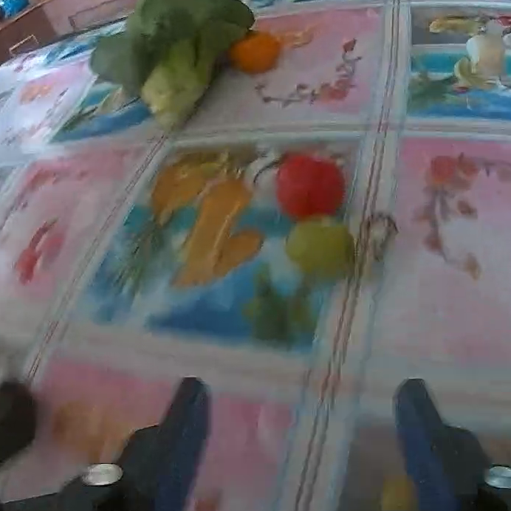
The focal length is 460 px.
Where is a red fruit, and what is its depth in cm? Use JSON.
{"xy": [310, 184], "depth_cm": 19.1}
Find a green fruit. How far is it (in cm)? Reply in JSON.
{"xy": [320, 245], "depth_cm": 17.4}
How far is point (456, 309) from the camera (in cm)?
16.6
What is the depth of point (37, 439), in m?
0.17
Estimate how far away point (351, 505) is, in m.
0.13
